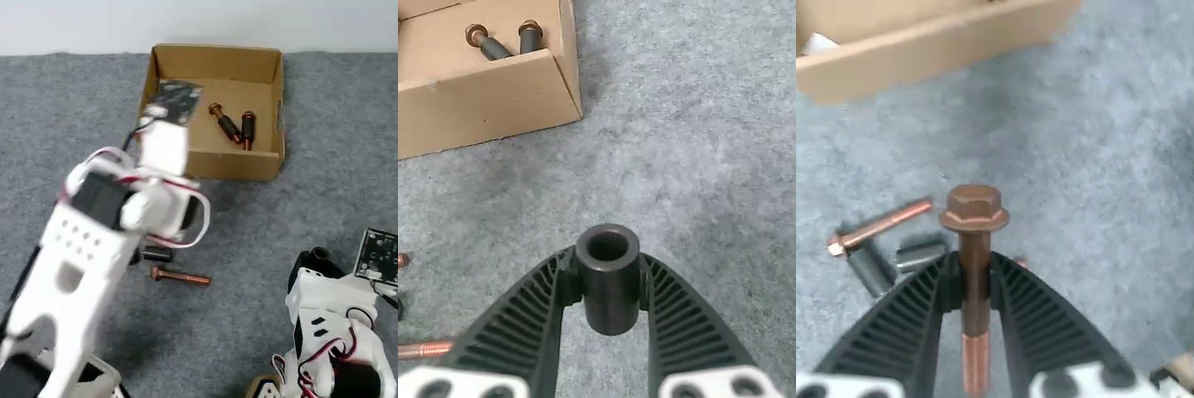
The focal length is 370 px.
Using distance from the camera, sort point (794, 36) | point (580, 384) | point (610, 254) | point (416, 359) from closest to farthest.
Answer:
point (610, 254)
point (580, 384)
point (416, 359)
point (794, 36)

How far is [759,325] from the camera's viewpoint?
0.201m

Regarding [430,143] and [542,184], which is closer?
[542,184]

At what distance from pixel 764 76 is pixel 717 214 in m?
0.120

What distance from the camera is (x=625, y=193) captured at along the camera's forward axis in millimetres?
257

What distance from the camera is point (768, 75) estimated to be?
274mm

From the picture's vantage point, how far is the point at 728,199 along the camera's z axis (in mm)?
237

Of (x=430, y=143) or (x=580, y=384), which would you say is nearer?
(x=580, y=384)

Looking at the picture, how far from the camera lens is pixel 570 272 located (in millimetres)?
119

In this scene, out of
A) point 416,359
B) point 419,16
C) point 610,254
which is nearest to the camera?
point 610,254

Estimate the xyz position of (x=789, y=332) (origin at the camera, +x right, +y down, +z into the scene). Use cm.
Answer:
(10.5, 7.3, 19.6)

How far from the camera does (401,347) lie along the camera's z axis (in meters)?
0.235

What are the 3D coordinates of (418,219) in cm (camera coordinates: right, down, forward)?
(-13.0, 1.5, 28.7)

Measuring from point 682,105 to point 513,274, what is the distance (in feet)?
0.563

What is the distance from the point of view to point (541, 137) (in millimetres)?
296

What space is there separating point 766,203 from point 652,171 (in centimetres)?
7.9

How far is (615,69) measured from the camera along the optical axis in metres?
0.311

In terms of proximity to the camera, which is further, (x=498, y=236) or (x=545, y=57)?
(x=498, y=236)

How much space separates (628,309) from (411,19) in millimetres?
409

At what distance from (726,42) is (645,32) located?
0.070 m

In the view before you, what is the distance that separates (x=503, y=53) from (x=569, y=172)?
12.9 cm

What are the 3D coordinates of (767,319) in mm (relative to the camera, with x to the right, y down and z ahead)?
(95, 67, 202)

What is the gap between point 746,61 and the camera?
28.4 centimetres
